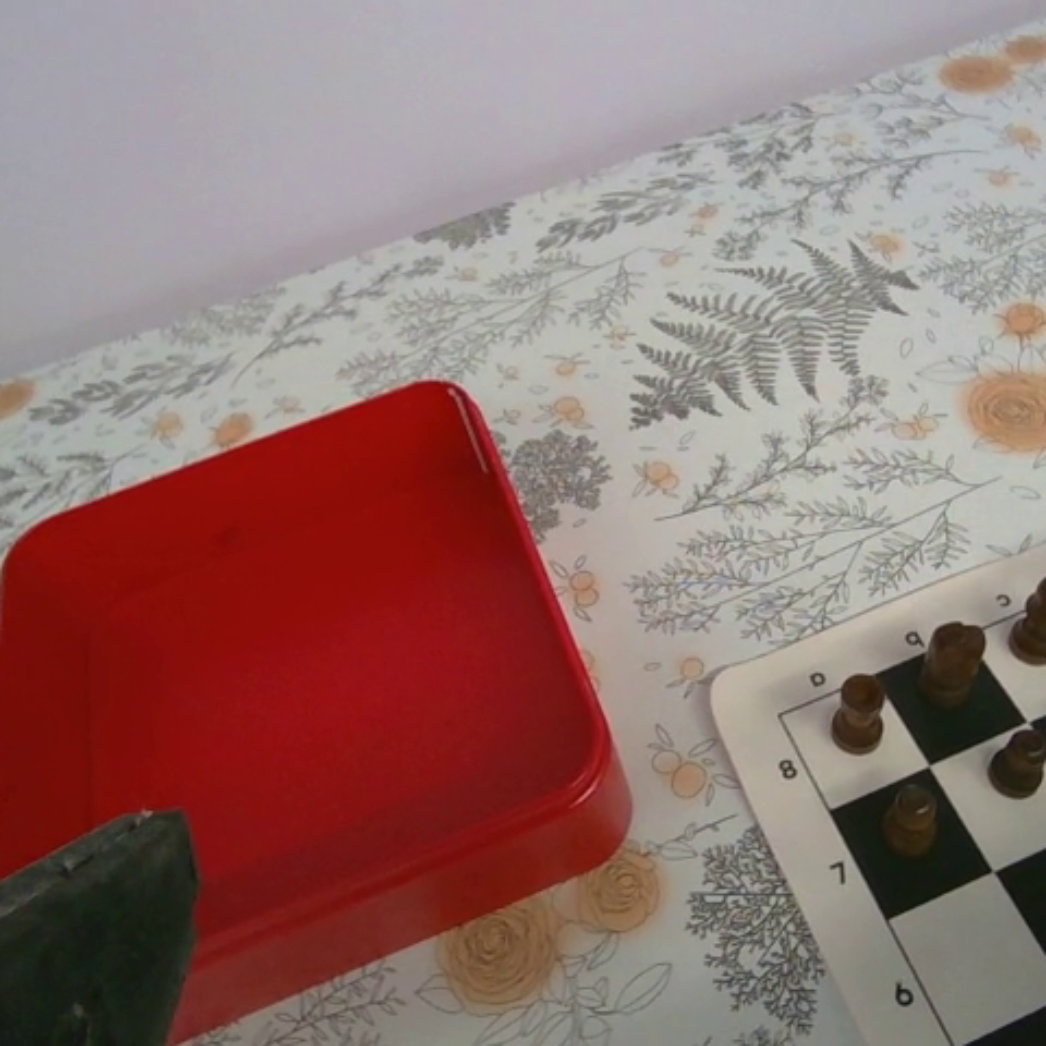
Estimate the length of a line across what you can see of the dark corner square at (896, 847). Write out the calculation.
Physical size ≈ 3.6 cm
Opposite edges: (859, 867), (958, 817)
Size in pixels = √((958 - 859)² + (867 - 817)²) = 111 px
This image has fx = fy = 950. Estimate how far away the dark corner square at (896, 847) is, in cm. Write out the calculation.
Depth = focal length × physical size / size in pixels = 950 × 3.6 / 111 = 30.8 cm
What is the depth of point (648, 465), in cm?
40.4
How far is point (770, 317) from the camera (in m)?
0.447
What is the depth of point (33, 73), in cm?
41.4
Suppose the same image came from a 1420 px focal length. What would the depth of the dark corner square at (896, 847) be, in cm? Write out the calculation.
Depth = focal length × physical size / size in pixels = 1420 × 3.6 / 111 = 46.1 cm
